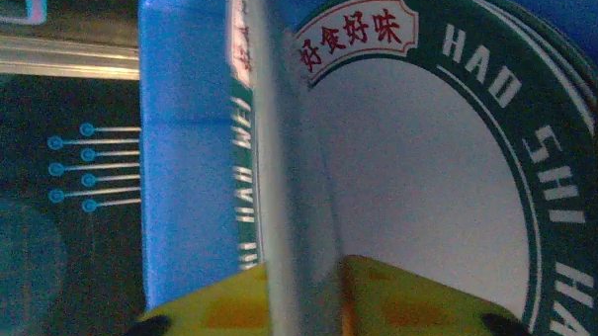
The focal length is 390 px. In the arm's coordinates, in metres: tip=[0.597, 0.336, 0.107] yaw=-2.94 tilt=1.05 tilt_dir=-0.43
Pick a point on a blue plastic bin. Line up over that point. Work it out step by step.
Blue plastic bin: at (188, 136)
Going straight down, the gripper lands at: (472, 242)
Error right in the picture: about -0.129 m
Error up in the picture: about 0.041 m
Picture right, in the arm's axes = (cos(yaw), sin(yaw)) = (cos(-2.94), sin(-2.94)) = (-0.980, -0.200)
Picture up, in the arm's axes = (-sin(yaw), cos(yaw)) = (0.200, -0.980)
Move = error right * picture right + error up * picture up = -0.129 * (-0.980, -0.200) + 0.041 * (0.200, -0.980) = (0.135, -0.014) m
Target = tip + move = (0.597, 0.336) + (0.135, -0.014) = (0.732, 0.322) m
Length of the move = sqrt(0.135^2 + (-0.014)^2) = 0.136 m
Lined up already (within 0.02 m)? 0.136 >= 0.02, so no
